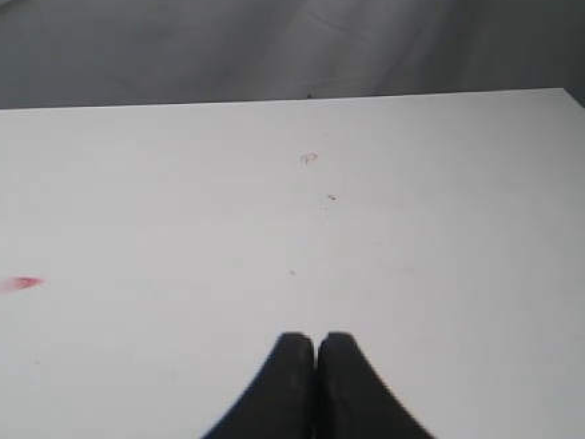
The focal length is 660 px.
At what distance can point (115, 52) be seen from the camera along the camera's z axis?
3.078 feet

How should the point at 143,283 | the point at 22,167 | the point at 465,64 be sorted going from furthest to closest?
the point at 465,64 > the point at 22,167 > the point at 143,283

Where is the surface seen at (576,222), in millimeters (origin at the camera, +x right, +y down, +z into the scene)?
(206, 2, 477)

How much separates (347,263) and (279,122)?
23.4 centimetres

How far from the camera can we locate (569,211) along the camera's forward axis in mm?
489

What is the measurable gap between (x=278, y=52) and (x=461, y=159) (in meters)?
0.475

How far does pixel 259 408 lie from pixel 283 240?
0.381m

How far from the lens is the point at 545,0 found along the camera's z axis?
3.162ft

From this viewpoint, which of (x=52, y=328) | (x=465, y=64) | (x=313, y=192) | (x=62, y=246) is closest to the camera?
(x=52, y=328)

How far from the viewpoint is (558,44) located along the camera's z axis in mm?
999

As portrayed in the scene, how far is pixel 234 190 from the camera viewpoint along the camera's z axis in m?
0.528

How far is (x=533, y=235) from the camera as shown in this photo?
0.464 m

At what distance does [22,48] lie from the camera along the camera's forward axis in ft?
3.014

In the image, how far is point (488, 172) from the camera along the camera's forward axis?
543mm

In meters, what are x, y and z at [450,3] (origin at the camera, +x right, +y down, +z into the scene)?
(0.228, -0.311, 0.954)

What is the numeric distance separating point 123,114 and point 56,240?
21.8 centimetres

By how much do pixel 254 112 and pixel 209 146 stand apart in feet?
0.269

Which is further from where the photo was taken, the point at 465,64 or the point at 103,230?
the point at 465,64

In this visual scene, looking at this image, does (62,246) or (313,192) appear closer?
(62,246)

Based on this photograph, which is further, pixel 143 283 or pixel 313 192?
pixel 313 192

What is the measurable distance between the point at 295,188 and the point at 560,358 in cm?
24.2

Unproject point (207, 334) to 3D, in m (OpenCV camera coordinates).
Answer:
(-0.050, 0.068, 0.388)

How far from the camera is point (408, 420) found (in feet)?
0.278
